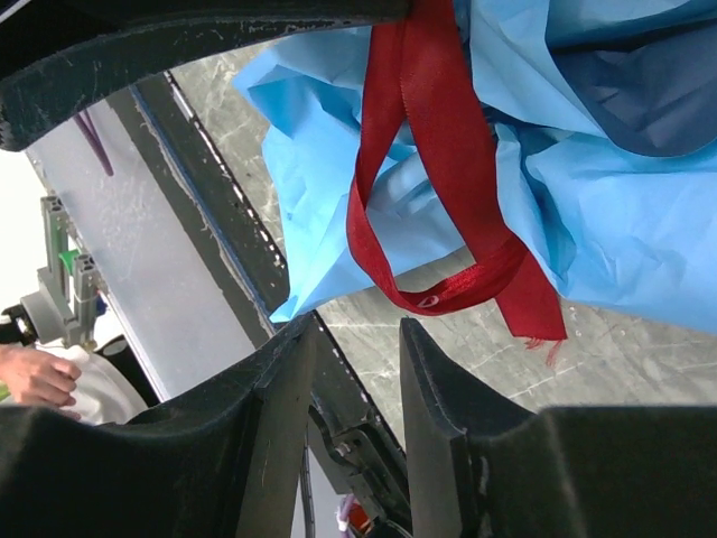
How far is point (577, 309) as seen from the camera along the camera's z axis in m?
0.21

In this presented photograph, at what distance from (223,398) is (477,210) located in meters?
0.12

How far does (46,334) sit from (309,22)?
1.09 meters

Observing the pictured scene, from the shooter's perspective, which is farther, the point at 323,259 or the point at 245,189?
the point at 245,189

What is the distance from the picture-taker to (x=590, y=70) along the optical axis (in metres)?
0.13

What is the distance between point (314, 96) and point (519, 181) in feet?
0.36

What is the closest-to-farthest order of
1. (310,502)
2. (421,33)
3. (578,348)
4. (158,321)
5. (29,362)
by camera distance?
(421,33) → (578,348) → (310,502) → (158,321) → (29,362)

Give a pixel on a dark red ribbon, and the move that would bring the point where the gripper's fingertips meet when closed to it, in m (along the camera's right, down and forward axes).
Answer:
[438,146], offset (0.028, -0.059, 0.013)

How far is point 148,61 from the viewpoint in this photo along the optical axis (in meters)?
0.12

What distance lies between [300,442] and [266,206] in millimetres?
263

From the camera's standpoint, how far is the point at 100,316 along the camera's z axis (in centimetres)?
100.7

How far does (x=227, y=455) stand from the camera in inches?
2.47

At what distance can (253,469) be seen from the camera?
0.07 metres

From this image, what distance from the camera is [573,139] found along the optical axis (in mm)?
130

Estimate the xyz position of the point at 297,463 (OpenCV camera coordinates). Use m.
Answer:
(-0.015, 0.046, 0.116)

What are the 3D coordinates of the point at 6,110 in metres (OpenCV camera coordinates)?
(-0.072, -0.033, 0.101)

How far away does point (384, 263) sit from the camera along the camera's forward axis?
0.18 m

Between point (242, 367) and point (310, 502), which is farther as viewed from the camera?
point (310, 502)
